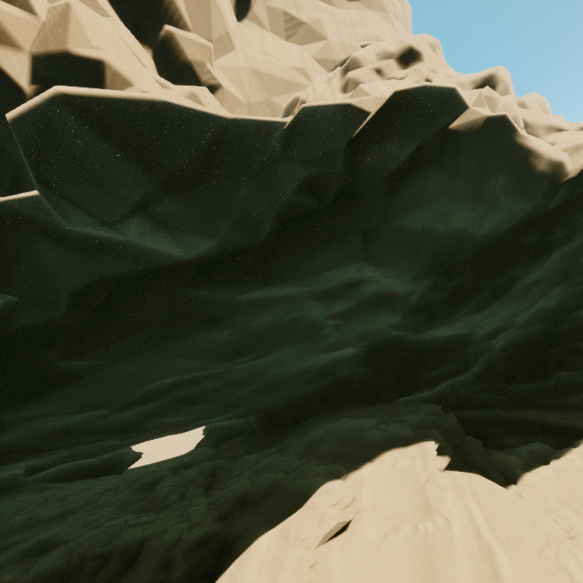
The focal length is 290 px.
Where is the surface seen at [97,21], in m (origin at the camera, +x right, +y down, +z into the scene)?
(-5.43, -7.54, 8.13)

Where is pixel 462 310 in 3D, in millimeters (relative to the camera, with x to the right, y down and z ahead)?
(4706, 515, 8031)

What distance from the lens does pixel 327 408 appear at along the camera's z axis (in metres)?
13.0

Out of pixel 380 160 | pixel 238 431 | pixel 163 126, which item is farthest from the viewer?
pixel 238 431

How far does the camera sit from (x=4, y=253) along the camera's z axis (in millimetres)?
3357

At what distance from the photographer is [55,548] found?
6.46m

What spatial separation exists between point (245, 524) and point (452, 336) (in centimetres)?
858

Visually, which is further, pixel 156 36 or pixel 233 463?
pixel 156 36

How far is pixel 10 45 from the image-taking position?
7586mm

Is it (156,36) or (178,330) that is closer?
(178,330)

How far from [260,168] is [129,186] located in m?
1.60

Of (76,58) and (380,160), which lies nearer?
(380,160)

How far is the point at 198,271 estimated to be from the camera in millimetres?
4422

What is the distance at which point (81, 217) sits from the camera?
329 cm

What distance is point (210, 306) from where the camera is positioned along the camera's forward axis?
16.3 ft

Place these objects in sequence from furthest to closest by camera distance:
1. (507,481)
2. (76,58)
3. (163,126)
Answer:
(76,58) > (507,481) > (163,126)

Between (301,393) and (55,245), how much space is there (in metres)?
10.4

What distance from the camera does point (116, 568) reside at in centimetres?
525

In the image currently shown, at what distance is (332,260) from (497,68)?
7.11 meters

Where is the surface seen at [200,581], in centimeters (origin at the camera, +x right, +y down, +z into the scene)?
(-144, 460, 462)

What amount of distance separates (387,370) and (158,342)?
8.32 meters

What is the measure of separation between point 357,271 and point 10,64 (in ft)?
34.1

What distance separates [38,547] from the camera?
6.56 m
